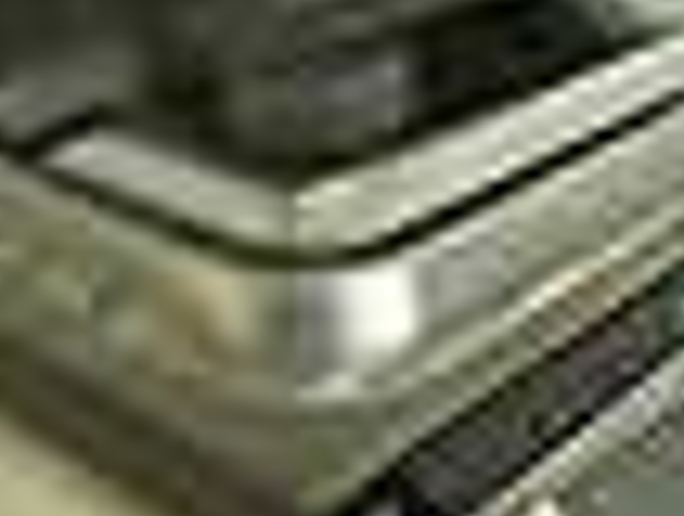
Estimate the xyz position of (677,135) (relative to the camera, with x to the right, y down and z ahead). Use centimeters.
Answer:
(10.5, -3.9, 35.6)

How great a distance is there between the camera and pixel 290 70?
0.324m

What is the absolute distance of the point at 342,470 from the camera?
269 millimetres

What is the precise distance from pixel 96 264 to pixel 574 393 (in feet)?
0.425

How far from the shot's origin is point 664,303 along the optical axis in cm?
33.5

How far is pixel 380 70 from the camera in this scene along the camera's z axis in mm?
325

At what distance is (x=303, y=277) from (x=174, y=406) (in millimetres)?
45

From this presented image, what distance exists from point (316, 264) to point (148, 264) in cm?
4.5

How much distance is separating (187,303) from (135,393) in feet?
0.084

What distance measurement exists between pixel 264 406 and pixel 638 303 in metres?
0.111

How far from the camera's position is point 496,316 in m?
0.308

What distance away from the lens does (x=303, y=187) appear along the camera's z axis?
0.299 m

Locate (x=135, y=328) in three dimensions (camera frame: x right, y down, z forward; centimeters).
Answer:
(-5.1, 1.8, 31.5)

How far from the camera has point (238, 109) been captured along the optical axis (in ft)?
1.065

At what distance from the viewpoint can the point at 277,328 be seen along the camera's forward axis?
0.941ft

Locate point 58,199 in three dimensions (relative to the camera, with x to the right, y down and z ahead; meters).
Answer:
(-0.073, -0.015, 0.330)

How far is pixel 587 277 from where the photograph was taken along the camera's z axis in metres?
0.331
